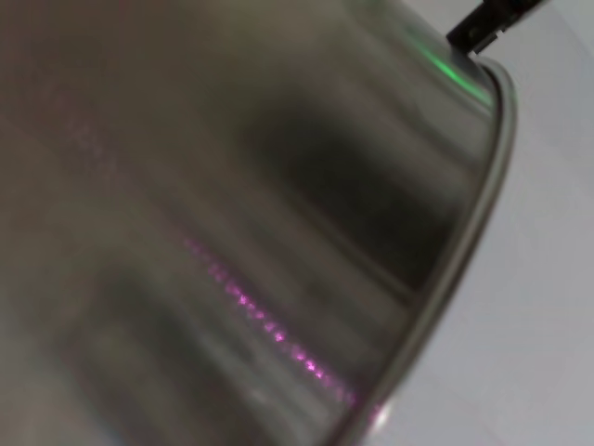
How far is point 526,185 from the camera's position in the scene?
16.71 inches

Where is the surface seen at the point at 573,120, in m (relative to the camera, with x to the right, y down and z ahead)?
(0.212, -0.082, 0.447)

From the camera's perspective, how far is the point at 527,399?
38.7cm

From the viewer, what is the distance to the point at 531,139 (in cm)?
43.8

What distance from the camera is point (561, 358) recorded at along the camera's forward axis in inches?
15.69

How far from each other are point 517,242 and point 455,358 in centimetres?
9.8

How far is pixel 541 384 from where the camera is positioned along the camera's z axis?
0.391 metres

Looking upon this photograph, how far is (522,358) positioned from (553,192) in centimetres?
12.8

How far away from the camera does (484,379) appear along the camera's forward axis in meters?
0.384

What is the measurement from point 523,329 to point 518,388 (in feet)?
0.134

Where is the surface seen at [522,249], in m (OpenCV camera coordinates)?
(0.160, 0.018, 0.412)

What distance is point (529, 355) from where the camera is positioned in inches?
15.52

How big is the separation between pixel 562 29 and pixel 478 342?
0.860 feet

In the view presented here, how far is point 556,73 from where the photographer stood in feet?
1.481

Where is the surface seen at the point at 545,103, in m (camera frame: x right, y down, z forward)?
(0.190, -0.095, 0.446)

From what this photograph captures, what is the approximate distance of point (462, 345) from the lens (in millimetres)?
386

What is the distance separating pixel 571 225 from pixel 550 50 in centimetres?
14.2

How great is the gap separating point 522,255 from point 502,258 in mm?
16
